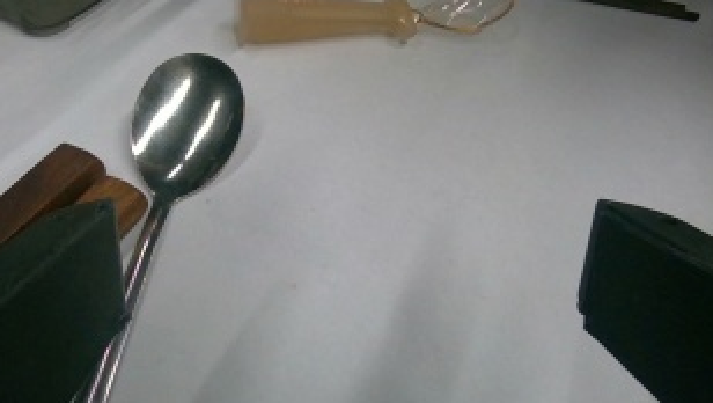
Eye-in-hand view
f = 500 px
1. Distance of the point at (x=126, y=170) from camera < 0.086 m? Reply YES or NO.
NO.
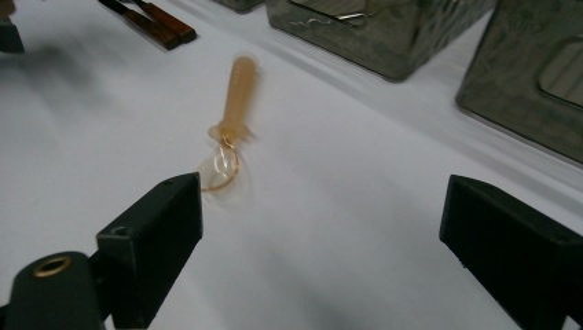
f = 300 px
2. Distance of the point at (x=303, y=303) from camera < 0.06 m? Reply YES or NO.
NO.
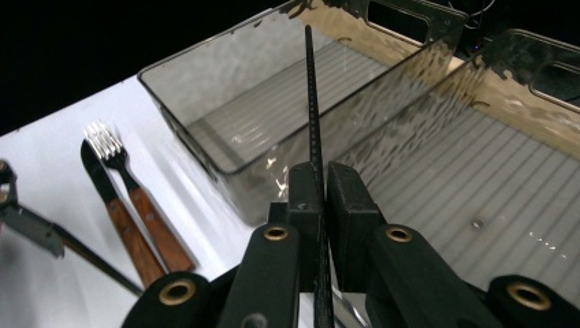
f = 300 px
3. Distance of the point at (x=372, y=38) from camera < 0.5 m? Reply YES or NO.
YES.
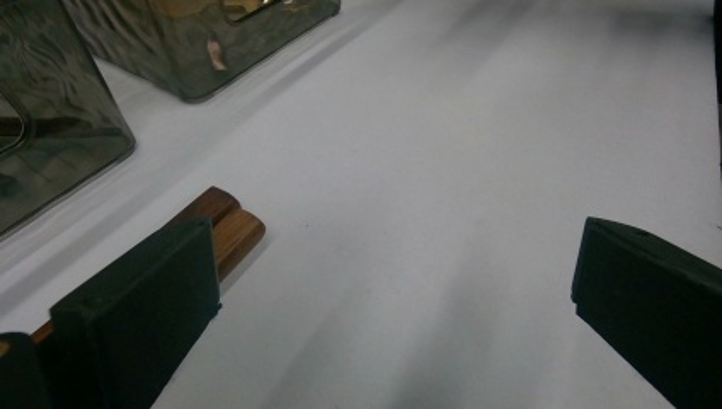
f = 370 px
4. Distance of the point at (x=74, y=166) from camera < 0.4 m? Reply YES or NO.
YES.
